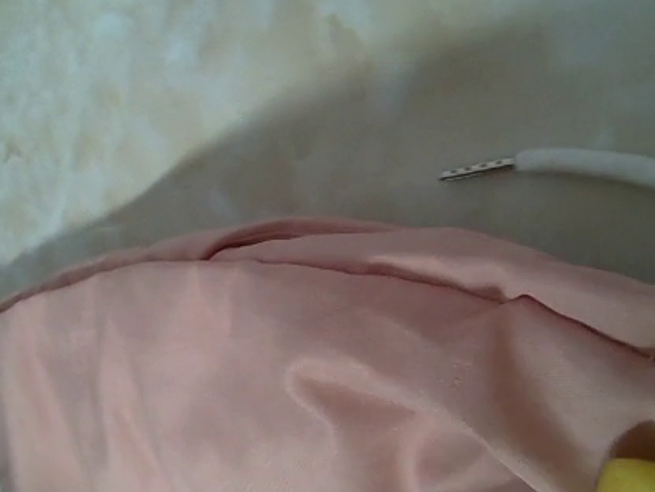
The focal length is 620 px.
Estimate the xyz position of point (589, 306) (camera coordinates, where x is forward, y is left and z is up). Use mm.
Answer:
(107, -45, -10)

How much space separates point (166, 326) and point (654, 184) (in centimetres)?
14.2

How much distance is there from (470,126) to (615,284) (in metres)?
0.054

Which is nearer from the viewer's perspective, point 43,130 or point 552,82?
point 552,82

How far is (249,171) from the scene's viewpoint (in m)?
0.201

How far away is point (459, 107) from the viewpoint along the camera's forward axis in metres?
0.147

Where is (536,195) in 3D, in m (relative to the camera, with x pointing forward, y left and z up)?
(0.139, -0.046, 0.011)

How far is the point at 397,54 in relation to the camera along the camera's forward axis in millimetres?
155

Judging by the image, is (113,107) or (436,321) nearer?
(436,321)

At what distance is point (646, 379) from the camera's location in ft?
0.327

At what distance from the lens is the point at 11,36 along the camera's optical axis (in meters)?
0.302

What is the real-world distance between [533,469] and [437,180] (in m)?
0.073

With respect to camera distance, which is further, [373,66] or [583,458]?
[373,66]

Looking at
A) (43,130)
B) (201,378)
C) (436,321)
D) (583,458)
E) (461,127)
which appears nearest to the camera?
(583,458)

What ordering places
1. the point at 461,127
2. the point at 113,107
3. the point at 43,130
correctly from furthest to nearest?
the point at 43,130 > the point at 113,107 > the point at 461,127

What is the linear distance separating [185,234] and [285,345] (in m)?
0.095

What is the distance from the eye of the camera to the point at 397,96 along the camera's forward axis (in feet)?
0.517

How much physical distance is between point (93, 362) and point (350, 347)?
15.1cm

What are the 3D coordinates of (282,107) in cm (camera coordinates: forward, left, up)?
(18.5, 1.4, 4.2)

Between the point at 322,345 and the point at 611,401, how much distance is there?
0.063 m

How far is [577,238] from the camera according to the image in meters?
0.135

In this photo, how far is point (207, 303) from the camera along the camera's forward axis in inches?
6.98

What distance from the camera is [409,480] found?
137 millimetres
